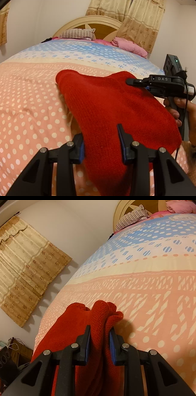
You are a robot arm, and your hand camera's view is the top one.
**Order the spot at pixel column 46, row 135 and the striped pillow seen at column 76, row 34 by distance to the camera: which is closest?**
spot at pixel column 46, row 135

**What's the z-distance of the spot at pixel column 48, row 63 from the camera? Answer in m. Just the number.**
0.348

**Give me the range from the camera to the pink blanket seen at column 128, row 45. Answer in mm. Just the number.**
1188

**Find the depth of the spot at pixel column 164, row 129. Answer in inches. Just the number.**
4.8

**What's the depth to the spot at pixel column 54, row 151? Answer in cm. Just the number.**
6.8

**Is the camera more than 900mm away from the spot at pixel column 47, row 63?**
No

